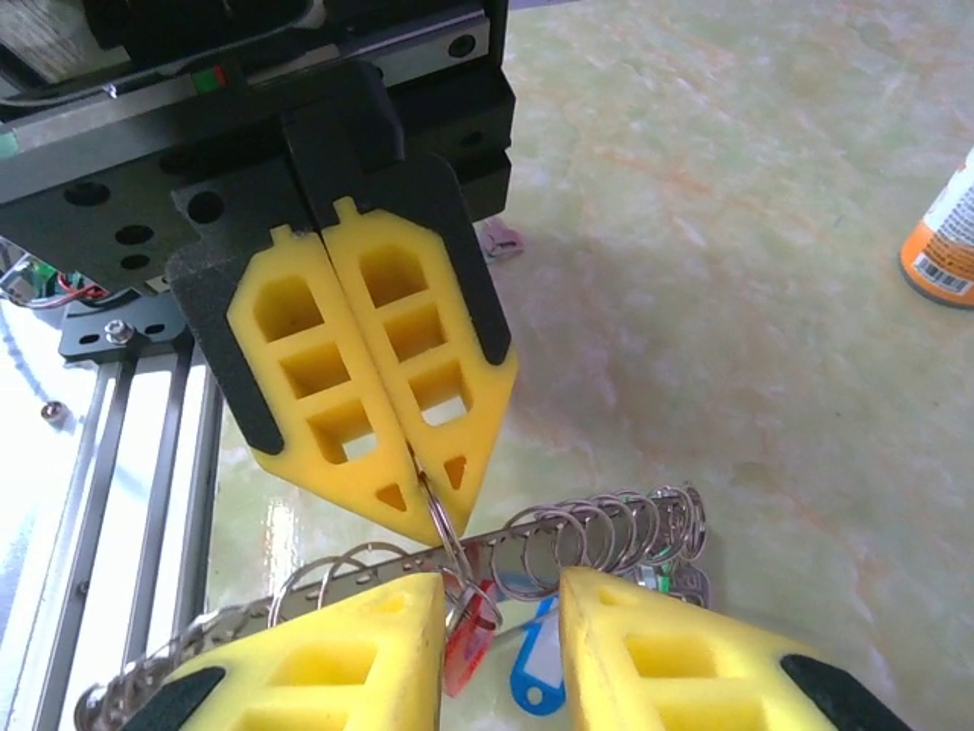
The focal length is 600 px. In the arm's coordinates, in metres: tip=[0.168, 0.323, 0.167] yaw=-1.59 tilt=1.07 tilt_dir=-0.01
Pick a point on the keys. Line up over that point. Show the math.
Keys: pixel (536, 672)
Spot straight below the gripper: (514, 714)
Error right in the picture ≈ 0.008 m
Error up in the picture ≈ 0.012 m
Picture right, in the arm's axes = (cos(yaw), sin(yaw)) = (cos(-1.59), sin(-1.59)) = (-0.019, -1.000)
Picture up, in the arm's axes = (-sin(yaw), cos(yaw)) = (1.000, -0.019)
Move = error right × picture right + error up × picture up = 0.008 × (-0.019, -1.000) + 0.012 × (1.000, -0.019) = (0.012, -0.008) m
Goal = tip + move = (0.168, 0.323) + (0.012, -0.008) = (0.180, 0.315) m
Length of the move = √(0.012² + (-0.008)²) = 0.014 m
Lined up to begin with (within 0.02 m)? 0.014 < 0.02, so yes
